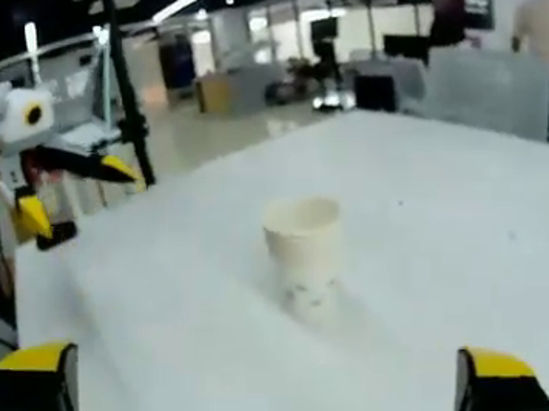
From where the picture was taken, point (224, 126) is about four thousand six hundred fifty-nine millimetres away.
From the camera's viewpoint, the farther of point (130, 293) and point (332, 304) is point (130, 293).
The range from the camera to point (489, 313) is two hundred eighty-one millimetres.
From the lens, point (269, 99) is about five thousand two hundred thirty millimetres away.
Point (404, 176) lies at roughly six hundred fifteen millimetres from the camera.
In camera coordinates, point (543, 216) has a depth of four hundred twelve millimetres.
